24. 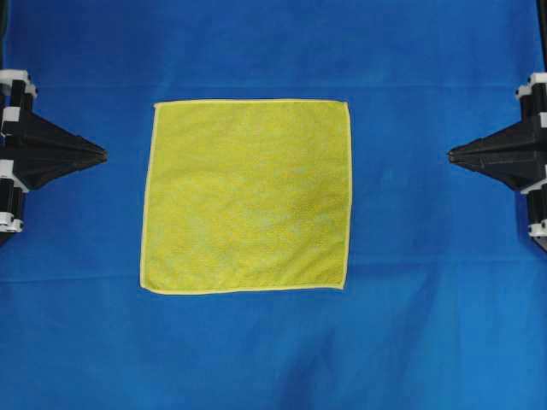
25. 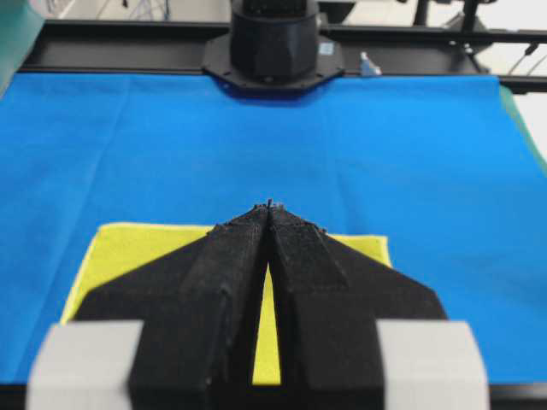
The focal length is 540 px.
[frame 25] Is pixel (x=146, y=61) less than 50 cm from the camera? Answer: No
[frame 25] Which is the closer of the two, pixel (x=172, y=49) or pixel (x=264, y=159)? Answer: pixel (x=264, y=159)
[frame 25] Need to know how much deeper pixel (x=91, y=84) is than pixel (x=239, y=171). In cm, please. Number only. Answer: 8.9
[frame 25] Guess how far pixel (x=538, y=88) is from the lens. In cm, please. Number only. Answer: 61.9
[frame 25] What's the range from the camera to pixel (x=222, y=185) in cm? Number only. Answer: 49.2
